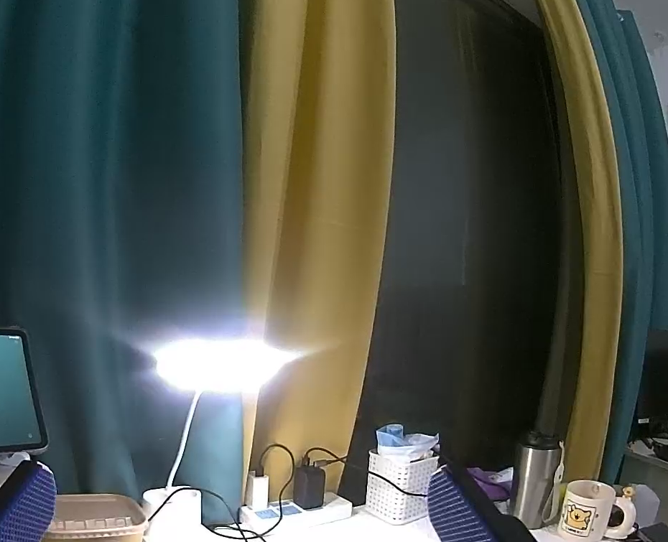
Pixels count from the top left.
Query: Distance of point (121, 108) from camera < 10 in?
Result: no
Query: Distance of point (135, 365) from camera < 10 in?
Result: no
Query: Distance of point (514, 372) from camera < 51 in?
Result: yes
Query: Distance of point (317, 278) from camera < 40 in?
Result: yes
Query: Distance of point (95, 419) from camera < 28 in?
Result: yes
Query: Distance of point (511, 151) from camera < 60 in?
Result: yes
